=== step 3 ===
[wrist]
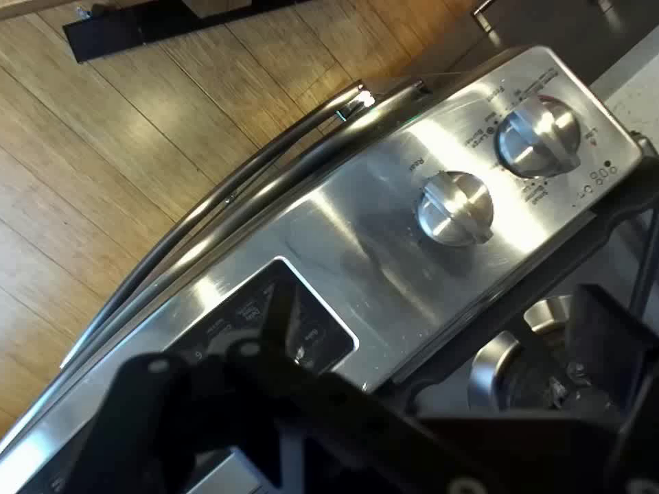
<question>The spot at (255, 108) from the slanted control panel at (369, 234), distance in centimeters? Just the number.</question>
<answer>91.5</answer>
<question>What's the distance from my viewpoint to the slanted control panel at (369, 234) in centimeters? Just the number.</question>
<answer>35.2</answer>
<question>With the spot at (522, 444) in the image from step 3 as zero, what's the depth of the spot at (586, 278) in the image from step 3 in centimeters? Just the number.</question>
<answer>28.4</answer>
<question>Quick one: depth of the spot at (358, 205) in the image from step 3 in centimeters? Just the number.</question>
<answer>35.0</answer>
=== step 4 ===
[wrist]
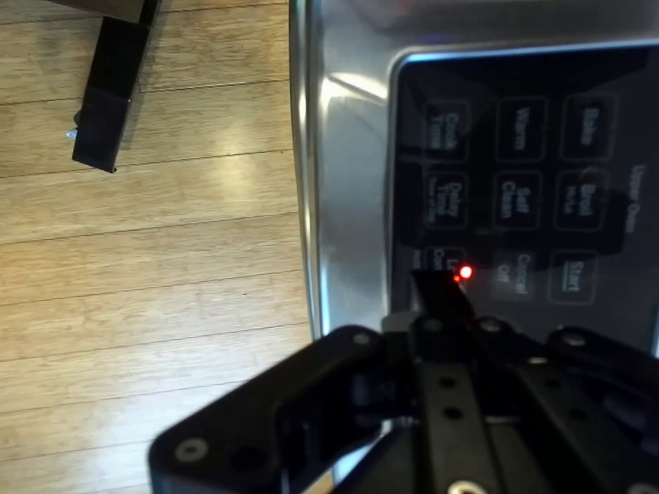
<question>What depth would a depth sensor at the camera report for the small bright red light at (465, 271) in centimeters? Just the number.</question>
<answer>17.2</answer>
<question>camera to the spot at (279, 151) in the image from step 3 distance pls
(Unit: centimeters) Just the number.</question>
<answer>75.7</answer>
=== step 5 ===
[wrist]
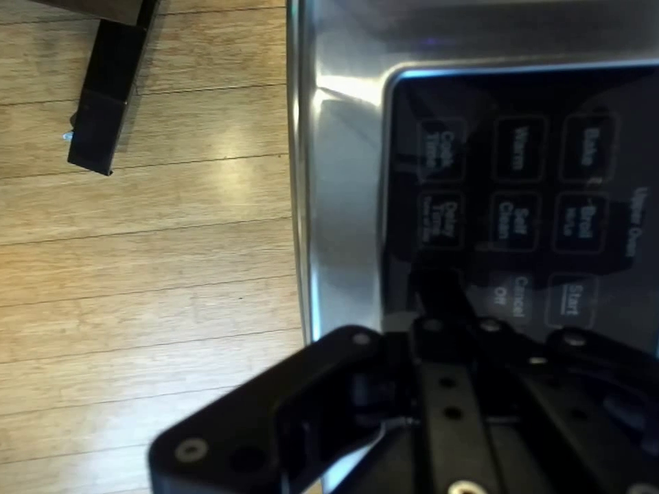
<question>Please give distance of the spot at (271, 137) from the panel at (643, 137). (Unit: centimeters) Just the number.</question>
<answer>94.4</answer>
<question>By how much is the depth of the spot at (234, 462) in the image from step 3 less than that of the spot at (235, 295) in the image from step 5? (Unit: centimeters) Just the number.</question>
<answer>79.6</answer>
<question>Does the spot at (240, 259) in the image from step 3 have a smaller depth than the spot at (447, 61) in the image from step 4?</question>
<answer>No.</answer>
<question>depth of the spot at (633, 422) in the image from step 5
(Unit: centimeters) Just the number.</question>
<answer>10.7</answer>
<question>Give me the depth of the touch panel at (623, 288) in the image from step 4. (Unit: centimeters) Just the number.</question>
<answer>16.3</answer>
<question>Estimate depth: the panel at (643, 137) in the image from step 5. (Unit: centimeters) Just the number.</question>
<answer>13.9</answer>
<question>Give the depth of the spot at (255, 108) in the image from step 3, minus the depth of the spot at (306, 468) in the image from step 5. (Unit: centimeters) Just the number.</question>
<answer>108.3</answer>
